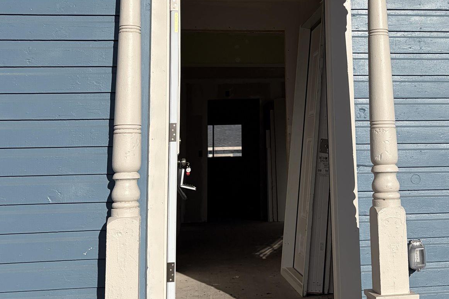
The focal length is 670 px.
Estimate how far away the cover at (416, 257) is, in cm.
371.3
